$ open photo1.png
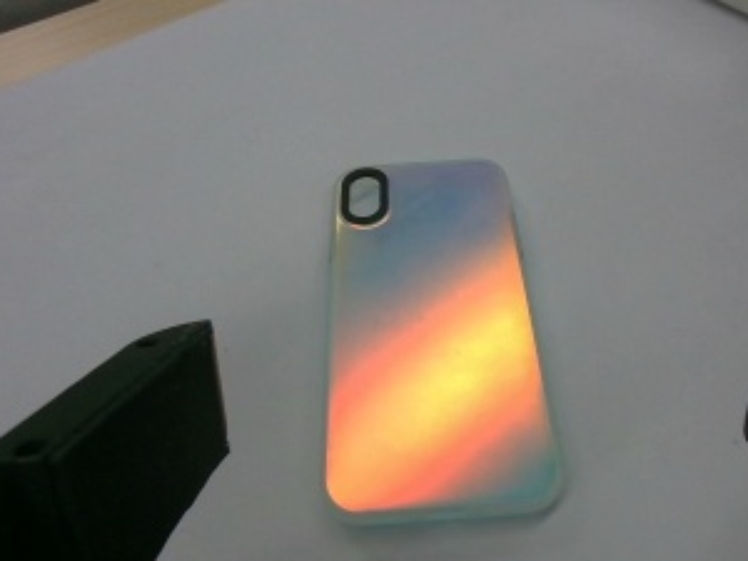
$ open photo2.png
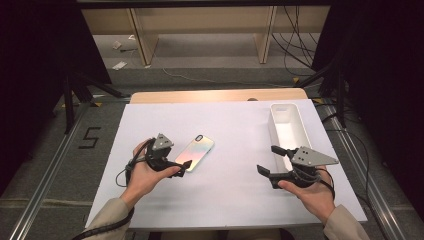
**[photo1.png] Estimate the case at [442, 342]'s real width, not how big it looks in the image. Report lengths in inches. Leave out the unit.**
2.9

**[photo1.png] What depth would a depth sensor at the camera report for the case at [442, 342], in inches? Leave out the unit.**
7.7

